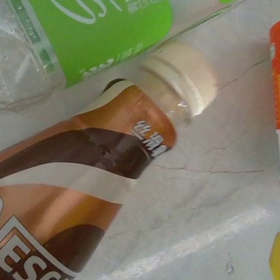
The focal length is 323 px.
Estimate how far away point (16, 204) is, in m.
0.100
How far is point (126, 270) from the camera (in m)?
0.161
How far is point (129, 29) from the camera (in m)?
0.103
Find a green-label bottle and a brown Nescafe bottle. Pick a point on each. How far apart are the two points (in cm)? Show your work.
Green-label bottle: at (79, 5), depth ~ 9.6 cm
Brown Nescafe bottle: at (55, 201), depth ~ 10.3 cm
Offset in the image plane ~ 6.1 cm
Depth offset = 10.3 - 9.6 = 0.7 cm
Straight-line distance = sqrt(offset in the image plane**2 + depth offset**2) = sqrt(6.1**2 + 0.7**2) = 6.1 cm
